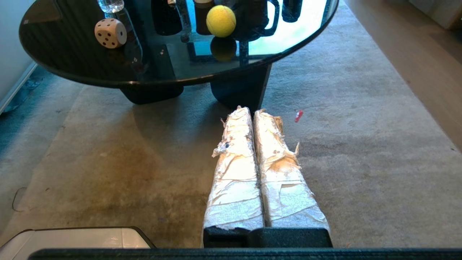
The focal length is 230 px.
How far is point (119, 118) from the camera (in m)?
1.002
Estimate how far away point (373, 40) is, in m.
1.267
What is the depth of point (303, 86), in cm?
105.9
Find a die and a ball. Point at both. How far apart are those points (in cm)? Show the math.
Die: pixel (110, 33), depth: about 51.0 cm
Ball: pixel (221, 21), depth: about 50.0 cm
Offset in the image plane: about 24.6 cm
Depth offset = 51.0 - 50.0 = 1.0 cm
Total distance = sqrt(offset in the image plane^2 + depth offset^2) = sqrt(24.6^2 + 1.0^2) = 24.6 cm
